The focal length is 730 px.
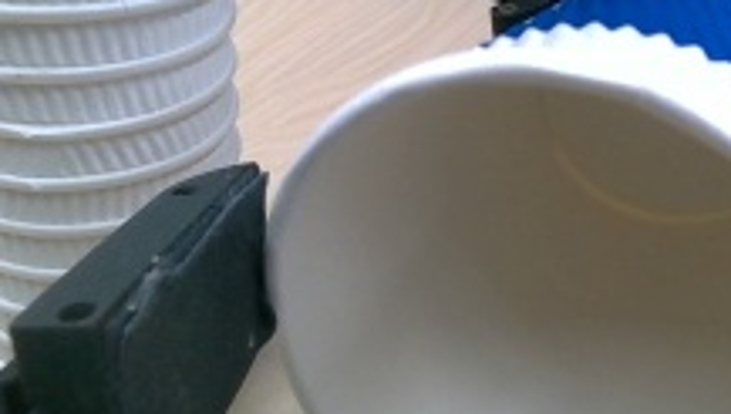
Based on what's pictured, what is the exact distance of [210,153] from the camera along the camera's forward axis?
8.34 inches

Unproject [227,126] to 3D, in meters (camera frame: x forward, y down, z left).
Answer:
(0.214, -0.023, 0.038)

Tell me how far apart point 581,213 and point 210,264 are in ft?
0.185

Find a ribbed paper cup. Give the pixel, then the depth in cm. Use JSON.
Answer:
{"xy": [587, 291], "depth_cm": 10.5}

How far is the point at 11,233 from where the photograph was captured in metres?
0.201

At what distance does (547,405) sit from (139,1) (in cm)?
12.7

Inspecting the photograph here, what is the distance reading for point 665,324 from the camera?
9.9 centimetres

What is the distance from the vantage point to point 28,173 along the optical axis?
19.0 centimetres

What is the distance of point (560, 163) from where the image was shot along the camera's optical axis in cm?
10.9

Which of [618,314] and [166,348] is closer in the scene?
[166,348]

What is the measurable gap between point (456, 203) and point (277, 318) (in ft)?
0.096

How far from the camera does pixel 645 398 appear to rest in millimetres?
95

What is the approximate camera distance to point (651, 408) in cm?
9.4

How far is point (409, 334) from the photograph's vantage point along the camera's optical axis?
10.0cm

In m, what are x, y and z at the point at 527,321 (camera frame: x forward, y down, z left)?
(0.104, 0.016, -0.023)

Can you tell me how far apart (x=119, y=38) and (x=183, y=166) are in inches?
1.65

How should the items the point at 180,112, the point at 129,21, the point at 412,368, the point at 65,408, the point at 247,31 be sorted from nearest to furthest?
the point at 65,408, the point at 412,368, the point at 129,21, the point at 180,112, the point at 247,31

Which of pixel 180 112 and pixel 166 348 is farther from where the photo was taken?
pixel 180 112
